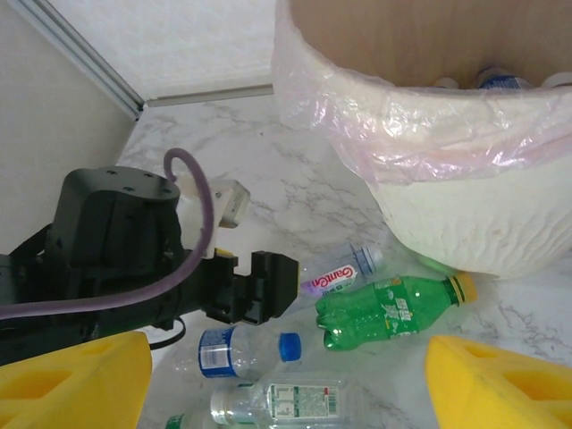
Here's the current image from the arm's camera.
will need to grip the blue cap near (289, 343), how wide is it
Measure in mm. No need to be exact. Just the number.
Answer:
25
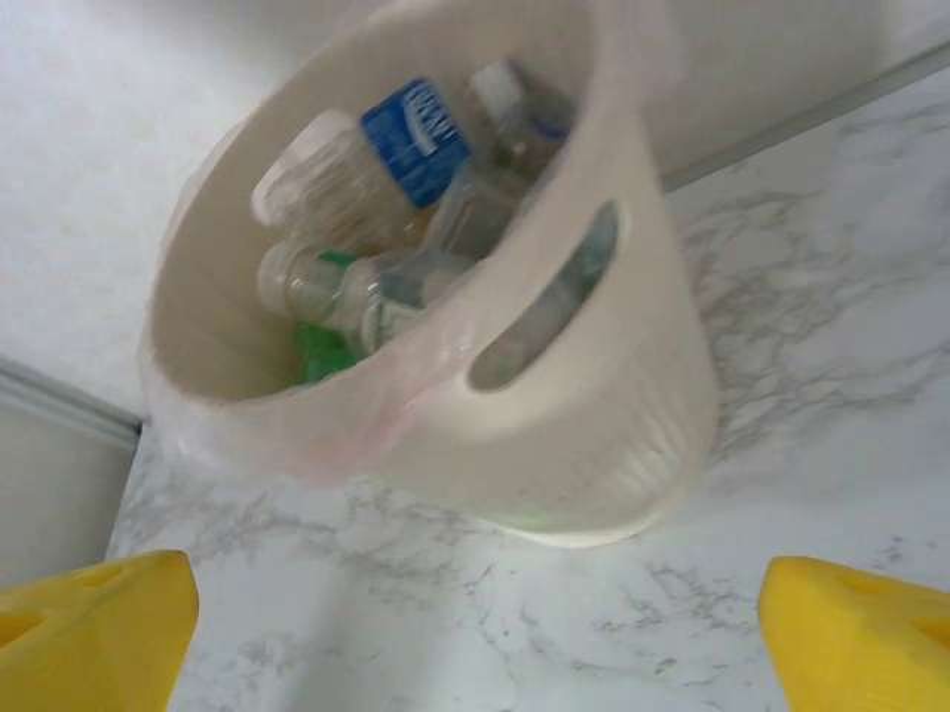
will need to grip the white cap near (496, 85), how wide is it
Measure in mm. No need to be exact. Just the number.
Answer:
26
